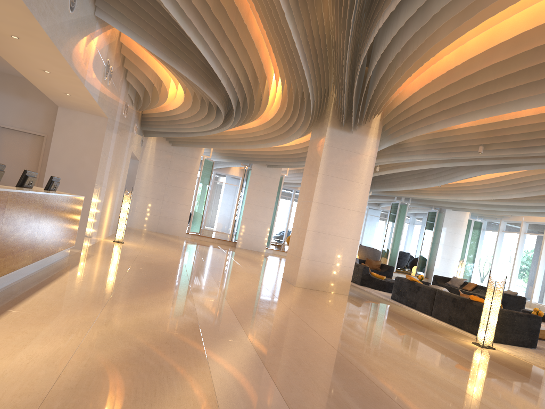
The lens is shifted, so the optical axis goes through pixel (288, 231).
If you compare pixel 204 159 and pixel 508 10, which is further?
pixel 204 159

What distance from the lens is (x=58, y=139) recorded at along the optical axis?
893cm

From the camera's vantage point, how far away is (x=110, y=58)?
8128mm

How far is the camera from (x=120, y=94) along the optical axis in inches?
397

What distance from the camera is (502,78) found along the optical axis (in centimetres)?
658

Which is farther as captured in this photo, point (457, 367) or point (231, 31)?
point (231, 31)

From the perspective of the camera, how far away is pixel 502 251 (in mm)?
21504

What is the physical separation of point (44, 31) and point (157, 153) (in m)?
14.6

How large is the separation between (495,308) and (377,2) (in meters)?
4.92

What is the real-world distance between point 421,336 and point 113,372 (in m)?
5.09

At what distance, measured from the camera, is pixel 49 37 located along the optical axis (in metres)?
4.71

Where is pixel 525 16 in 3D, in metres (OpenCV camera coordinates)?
(2.69, -2.46, 5.38)

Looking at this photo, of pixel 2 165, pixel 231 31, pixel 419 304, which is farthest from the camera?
pixel 419 304

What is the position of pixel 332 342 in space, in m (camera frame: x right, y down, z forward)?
(0.51, 1.30, 5.55)

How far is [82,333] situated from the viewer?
157 inches

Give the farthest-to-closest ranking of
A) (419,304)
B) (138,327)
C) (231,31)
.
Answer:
(419,304) → (231,31) → (138,327)

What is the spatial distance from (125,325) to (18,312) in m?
0.92

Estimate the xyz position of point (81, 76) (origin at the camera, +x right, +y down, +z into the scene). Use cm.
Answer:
(-278, -208, 632)

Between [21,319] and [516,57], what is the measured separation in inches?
250

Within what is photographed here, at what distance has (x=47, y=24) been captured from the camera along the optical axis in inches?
180

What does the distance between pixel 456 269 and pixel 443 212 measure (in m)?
2.77

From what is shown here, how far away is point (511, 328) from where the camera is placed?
7902 mm

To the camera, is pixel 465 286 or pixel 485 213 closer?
pixel 465 286
